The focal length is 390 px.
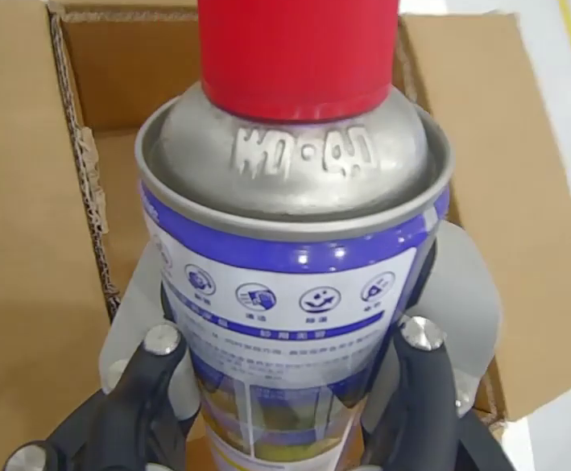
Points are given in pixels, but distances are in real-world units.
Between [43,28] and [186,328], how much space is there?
184 mm

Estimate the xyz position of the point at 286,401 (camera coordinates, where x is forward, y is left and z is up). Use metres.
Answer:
(0.092, 0.000, -0.041)

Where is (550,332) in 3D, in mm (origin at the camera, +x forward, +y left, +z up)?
(287, -203, -75)

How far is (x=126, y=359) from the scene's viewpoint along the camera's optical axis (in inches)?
3.49

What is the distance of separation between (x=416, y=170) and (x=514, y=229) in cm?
26.0

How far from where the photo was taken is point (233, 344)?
0.081 m

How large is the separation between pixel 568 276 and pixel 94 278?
34.0 cm

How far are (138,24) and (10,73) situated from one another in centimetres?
7.6

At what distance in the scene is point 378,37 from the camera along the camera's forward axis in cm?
6.2

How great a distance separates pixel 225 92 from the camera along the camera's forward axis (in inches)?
2.58

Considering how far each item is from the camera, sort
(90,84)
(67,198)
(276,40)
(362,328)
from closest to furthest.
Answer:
(276,40) → (362,328) → (67,198) → (90,84)

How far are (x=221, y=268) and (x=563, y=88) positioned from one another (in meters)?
2.315

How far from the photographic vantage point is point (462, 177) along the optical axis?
0.908ft

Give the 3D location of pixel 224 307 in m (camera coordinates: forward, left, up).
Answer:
(0.074, 0.012, -0.014)

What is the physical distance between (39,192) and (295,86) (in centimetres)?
16.0

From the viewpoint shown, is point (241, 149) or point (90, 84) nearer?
point (241, 149)

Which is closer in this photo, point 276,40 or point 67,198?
point 276,40

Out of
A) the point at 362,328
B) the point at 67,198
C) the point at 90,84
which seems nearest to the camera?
the point at 362,328

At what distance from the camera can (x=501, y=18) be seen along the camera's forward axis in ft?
1.031

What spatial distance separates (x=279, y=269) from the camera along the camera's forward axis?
0.213 ft

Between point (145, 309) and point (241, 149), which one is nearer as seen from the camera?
point (241, 149)

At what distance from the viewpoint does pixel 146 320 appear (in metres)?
0.096

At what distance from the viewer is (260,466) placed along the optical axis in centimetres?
11.4
